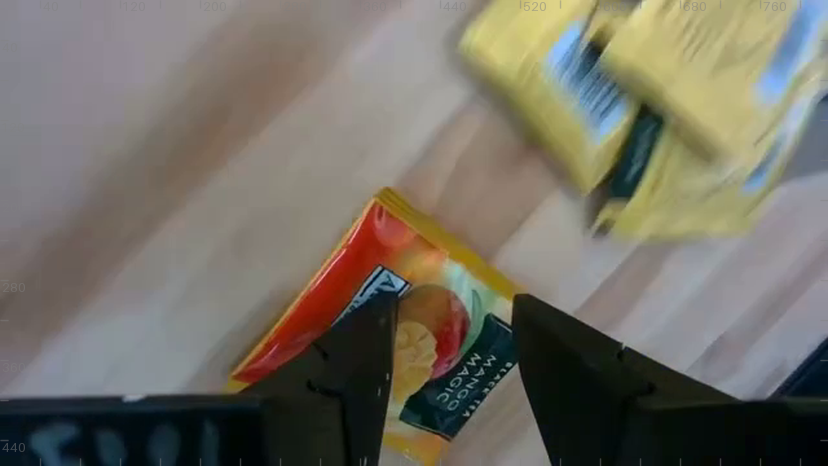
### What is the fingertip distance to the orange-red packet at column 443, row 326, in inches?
0.4 in.

